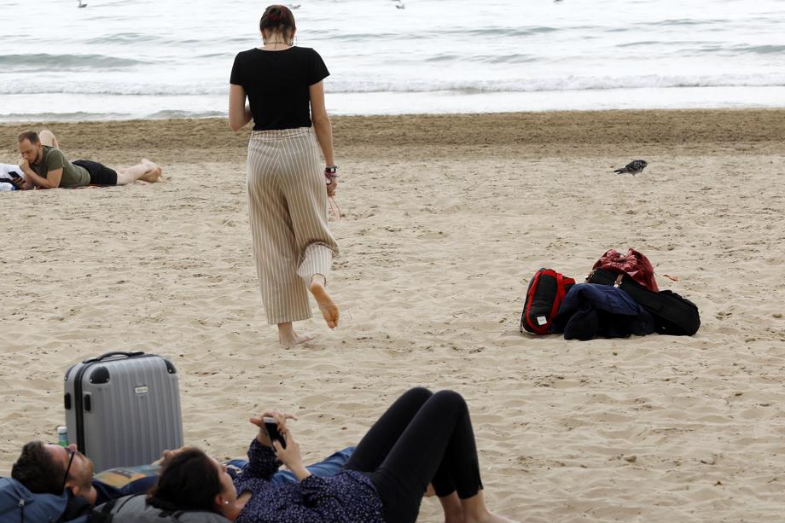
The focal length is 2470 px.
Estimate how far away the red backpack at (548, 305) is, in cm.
1403.9
